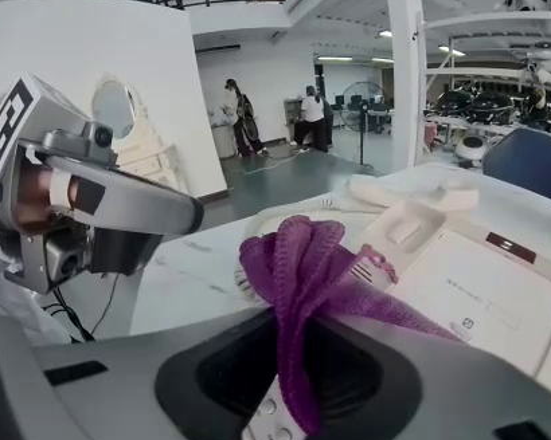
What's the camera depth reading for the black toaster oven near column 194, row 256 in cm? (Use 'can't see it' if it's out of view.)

can't see it

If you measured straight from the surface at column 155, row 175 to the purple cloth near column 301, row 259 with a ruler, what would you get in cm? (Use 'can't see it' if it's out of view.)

~192cm

